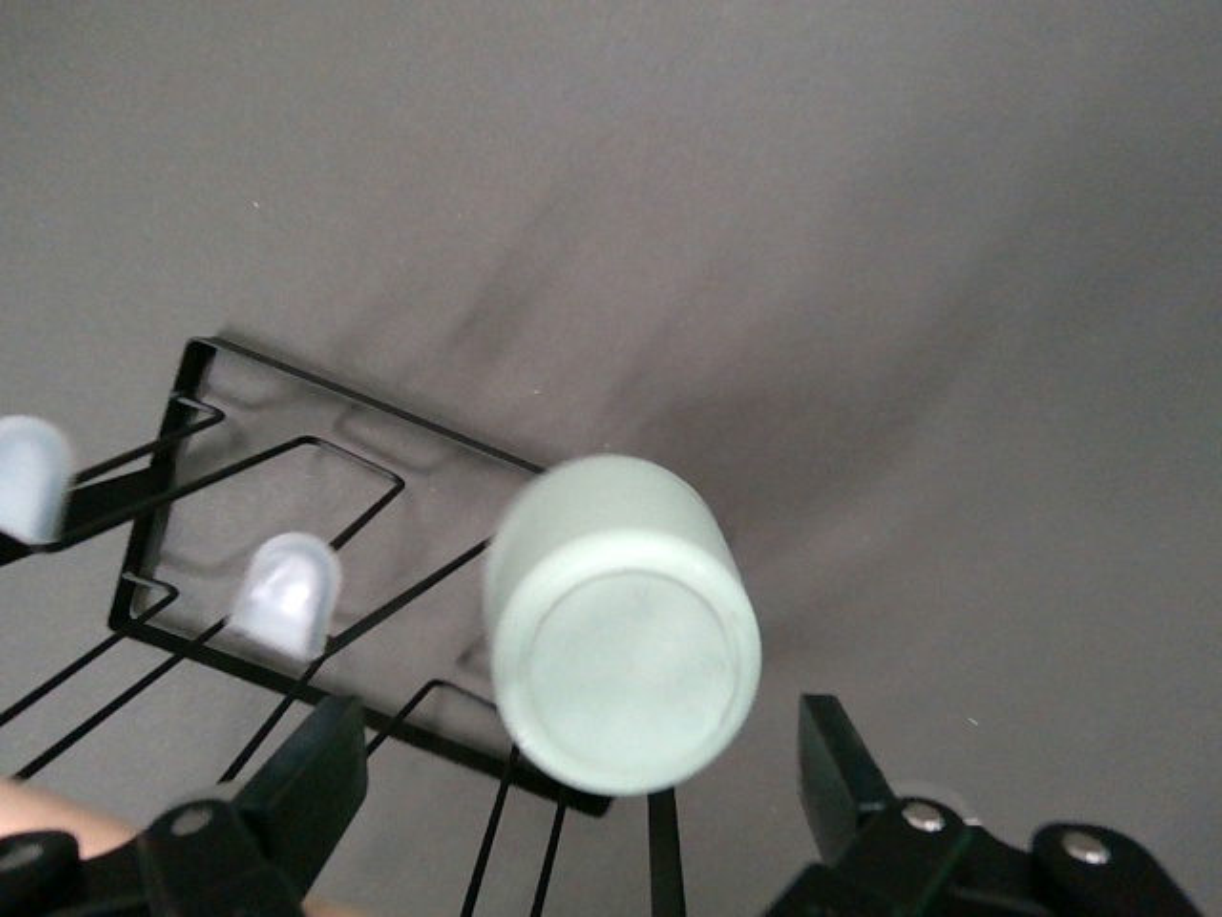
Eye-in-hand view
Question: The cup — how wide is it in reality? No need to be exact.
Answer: Close to 2 inches.

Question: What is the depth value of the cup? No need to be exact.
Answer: Maybe 6 inches.

